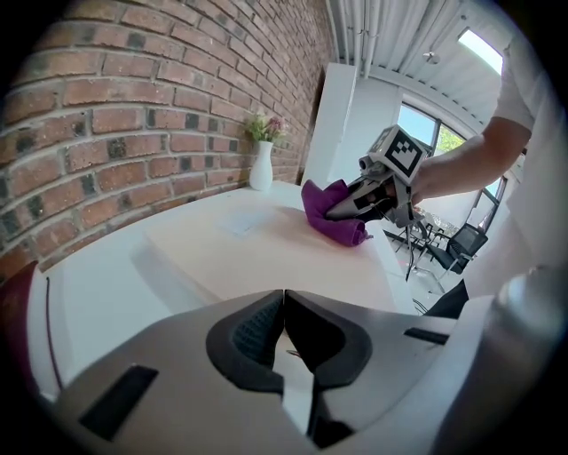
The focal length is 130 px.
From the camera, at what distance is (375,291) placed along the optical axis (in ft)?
0.667

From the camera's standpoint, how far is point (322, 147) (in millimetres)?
1146

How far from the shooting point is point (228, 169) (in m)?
0.481

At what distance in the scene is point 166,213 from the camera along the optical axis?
284mm

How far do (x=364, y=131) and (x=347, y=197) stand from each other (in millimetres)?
2601

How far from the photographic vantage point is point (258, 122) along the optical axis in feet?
1.446

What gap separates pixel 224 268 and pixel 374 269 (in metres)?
0.299

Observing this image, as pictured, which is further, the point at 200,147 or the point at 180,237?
the point at 200,147

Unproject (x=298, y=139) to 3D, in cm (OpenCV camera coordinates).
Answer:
(11.0, -74.8, 103.5)

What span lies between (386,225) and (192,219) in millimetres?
3098

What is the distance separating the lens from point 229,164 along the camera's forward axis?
1.560 ft

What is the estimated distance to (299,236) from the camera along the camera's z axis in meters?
0.310

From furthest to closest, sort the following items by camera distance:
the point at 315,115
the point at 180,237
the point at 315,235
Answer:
the point at 315,115 → the point at 315,235 → the point at 180,237

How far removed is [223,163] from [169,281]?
0.435m

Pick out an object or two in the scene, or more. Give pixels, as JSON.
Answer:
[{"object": "ceiling lamp", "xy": [479, 49]}, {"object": "windows", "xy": [425, 134]}]

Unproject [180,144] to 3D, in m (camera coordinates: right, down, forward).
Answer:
(-0.282, -0.219, 0.273)

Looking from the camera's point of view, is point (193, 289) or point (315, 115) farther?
point (315, 115)

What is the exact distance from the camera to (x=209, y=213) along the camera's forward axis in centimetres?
32.6
